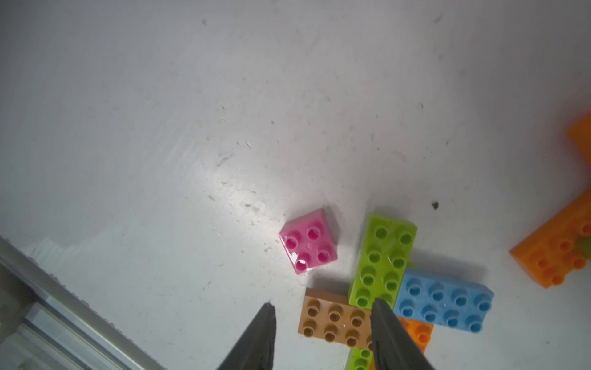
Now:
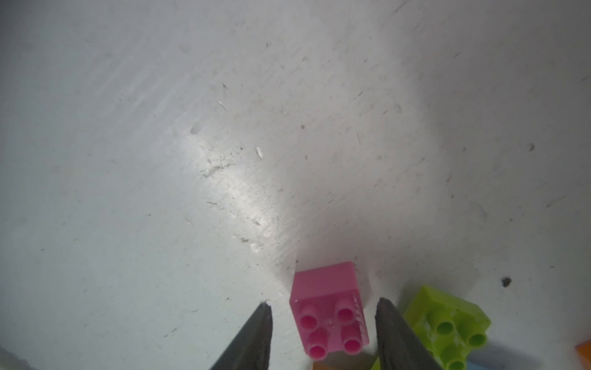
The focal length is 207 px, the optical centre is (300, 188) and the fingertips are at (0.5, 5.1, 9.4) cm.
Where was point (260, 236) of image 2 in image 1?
[257, 201]
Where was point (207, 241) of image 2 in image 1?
[224, 210]
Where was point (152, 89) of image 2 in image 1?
[182, 119]
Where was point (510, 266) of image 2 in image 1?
[435, 192]
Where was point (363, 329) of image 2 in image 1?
[330, 249]
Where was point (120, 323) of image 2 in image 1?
[172, 283]
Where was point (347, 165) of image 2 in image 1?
[304, 141]
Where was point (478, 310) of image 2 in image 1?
[409, 222]
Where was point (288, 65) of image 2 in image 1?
[258, 88]
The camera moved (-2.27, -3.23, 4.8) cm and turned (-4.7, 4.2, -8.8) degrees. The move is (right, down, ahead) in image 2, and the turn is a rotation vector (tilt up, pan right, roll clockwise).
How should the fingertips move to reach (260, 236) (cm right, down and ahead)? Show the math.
Same point in image 1: (257, 201)
Lens distortion: small
Without the rotation = (257, 201) rotated by (4.7, -4.2, 8.8) degrees = (241, 176)
Disparity in y = 176 - 236 = -60 px
Pixels from centre = 176 - 188 = -12 px
Depth = (focal length * move down - pixels from centre * move ahead) / disparity = (207 * (-3.23) - (-12) * 4.8) / (-60) = (-668.61 - (-57.6)) / (-60) = -611.01 / (-60) = 10.2 cm
Right of the camera ~ -2.0 cm
Down from the camera ~ 2.2 cm
From the fingertips = (right, down, depth) - fingertips = (-2.0, 2.2, 10.2) - (0.5, 5.1, 9.4) = (-2.5, -2.9, 0.8) cm
Between the fingers? no
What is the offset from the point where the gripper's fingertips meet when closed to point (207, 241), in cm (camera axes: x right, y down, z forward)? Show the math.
Same point in image 1: (224, 210)
Lens distortion: small
Without the rotation = (224, 210) rotated by (4.7, -4.2, 8.8) degrees = (205, 180)
Disparity in y = 180 - 241 = -61 px
Pixels from centre = 180 - 188 = -8 px
Depth = (focal length * move down - pixels from centre * move ahead) / disparity = (207 * (-3.23) - (-8) * 4.8) / (-61) = (-668.61 - (-38.4)) / (-61) = -630.21 / (-61) = 10.3 cm
Right of the camera ~ -4.7 cm
Down from the camera ~ 2.4 cm
From the fingertips = (right, down, depth) - fingertips = (-4.7, 2.4, 10.3) - (0.5, 5.1, 9.4) = (-5.2, -2.7, 0.9) cm
Between the fingers? no
